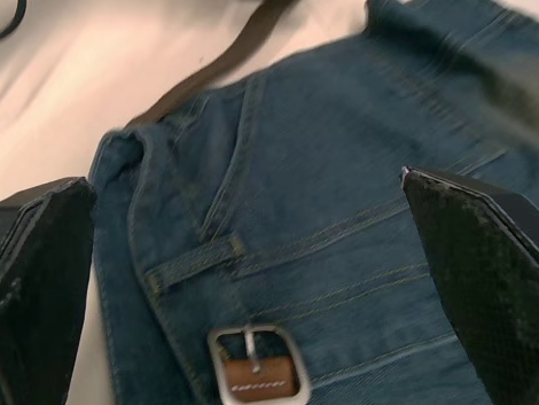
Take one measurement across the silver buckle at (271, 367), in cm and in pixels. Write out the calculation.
Physical size ≈ 3.9 cm
Edge pixels: (217, 376), (302, 362)
Apparent size = √((302 - 217)² + (376 - 362)²) = 86 px
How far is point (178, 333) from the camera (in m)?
0.225
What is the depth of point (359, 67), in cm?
34.5
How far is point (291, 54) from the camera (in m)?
0.357
